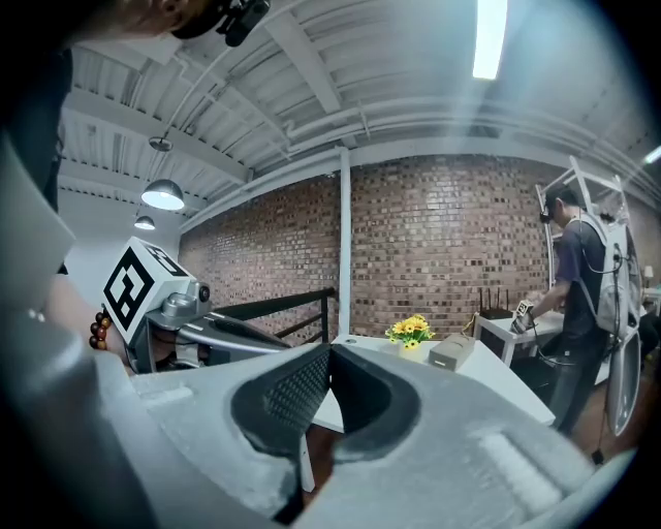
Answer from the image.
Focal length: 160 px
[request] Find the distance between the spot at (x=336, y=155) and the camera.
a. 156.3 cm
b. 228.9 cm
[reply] a
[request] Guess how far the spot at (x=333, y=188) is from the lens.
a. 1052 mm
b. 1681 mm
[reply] b
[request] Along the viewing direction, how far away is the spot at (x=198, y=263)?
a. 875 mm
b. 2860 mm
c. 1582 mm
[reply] b
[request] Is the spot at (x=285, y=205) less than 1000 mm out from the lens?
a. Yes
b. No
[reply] b
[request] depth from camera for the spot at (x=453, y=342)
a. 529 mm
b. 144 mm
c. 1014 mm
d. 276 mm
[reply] a
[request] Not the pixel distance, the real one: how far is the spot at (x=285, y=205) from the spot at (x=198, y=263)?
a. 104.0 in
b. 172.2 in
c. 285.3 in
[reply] a
